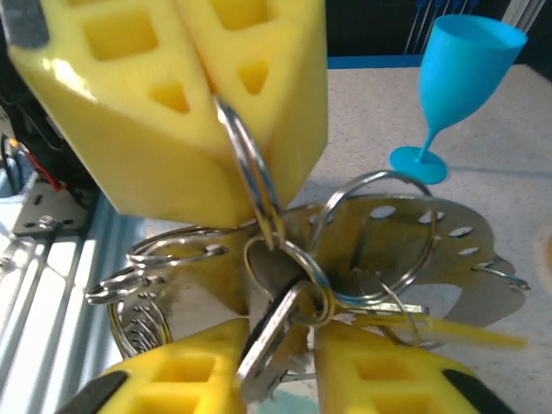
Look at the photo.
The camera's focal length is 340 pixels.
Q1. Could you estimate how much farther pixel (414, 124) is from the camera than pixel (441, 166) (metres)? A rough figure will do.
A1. 0.07 m

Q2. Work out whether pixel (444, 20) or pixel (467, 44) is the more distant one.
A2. pixel (444, 20)

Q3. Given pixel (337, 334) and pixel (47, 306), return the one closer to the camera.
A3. pixel (337, 334)

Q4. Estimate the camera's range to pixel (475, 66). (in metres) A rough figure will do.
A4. 0.30 m

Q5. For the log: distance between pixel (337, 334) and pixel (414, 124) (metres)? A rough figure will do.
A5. 0.49 m

